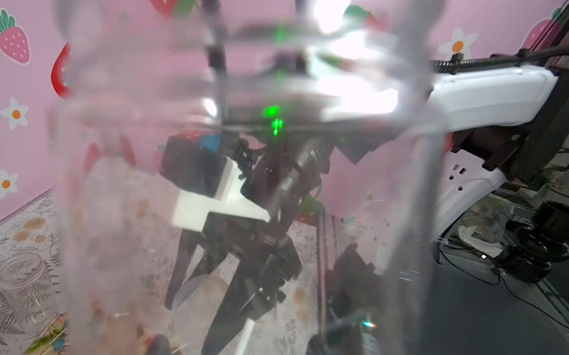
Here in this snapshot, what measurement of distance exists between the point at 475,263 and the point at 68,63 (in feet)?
3.333

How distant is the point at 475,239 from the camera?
82.7 cm

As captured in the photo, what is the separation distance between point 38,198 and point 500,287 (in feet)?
3.739

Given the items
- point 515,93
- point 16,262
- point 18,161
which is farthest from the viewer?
point 18,161

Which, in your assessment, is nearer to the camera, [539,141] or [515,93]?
[515,93]

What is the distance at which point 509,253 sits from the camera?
2.502 ft

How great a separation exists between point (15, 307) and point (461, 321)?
832mm

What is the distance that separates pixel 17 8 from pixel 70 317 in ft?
1.949

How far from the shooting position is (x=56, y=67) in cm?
59.1

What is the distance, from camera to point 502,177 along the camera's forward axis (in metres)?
0.391

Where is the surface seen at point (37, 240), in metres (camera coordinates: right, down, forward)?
(-0.520, 0.125, 0.477)

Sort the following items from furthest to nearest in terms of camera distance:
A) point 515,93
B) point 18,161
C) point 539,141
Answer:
1. point 18,161
2. point 539,141
3. point 515,93

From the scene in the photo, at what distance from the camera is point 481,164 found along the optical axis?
40.0cm

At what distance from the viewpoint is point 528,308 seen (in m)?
0.672

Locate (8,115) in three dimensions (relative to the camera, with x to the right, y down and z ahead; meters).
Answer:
(-0.590, -0.127, 0.487)

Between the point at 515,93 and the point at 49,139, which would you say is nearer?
the point at 515,93

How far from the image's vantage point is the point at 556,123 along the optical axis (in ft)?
1.188

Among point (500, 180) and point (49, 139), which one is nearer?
point (500, 180)

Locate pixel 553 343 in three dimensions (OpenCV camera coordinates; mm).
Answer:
(525, 310, 605)

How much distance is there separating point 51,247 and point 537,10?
1151 millimetres

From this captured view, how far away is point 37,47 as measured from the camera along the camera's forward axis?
53.7 centimetres

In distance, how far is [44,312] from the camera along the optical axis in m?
0.373

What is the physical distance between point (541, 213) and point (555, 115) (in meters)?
0.488
